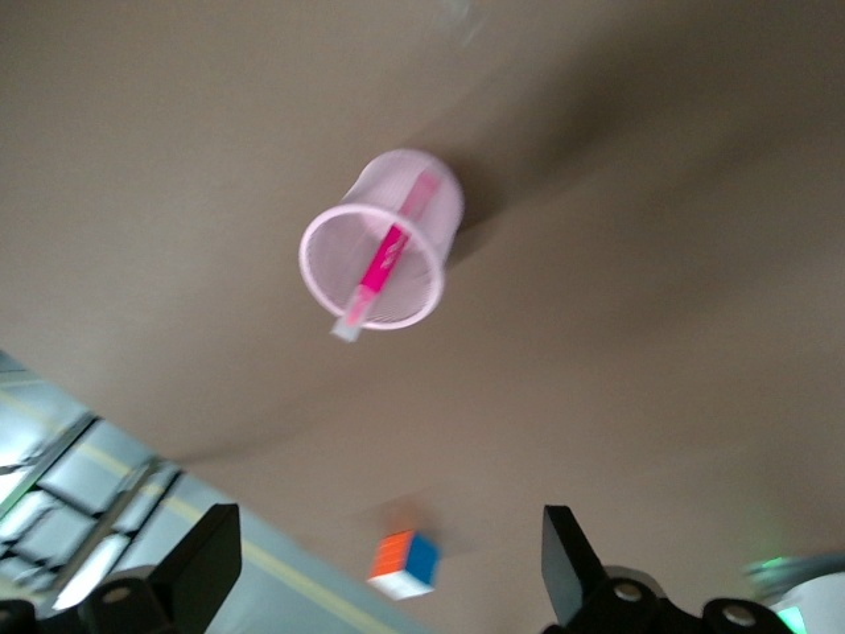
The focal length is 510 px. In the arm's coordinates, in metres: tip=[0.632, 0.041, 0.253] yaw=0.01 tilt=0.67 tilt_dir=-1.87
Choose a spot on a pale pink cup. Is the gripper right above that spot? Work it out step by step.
Pale pink cup: at (384, 259)
Spot straight below the gripper: (495, 173)
Offset right in the image ≈ -0.060 m
Offset up in the image ≈ -0.031 m
Image right, in the arm's axes = (cos(yaw), sin(yaw)) = (cos(0.01), sin(0.01)) = (1.000, 0.010)
Image up, in the arm's axes = (-sin(yaw), cos(yaw)) = (-0.010, 1.000)
Move = offset right × image right + offset up × image up = -0.060 × (1.000, 0.010) + (-0.031) × (-0.010, 1.000) = (-0.060, -0.032) m
New position = tip + move = (0.632, 0.041) + (-0.060, -0.032) = (0.572, 0.009) m
Distance to move = √((-0.060)² + (-0.032)²) = 0.068 m
Lined up (within 0.02 m)? 0.068 ≥ 0.02, so no
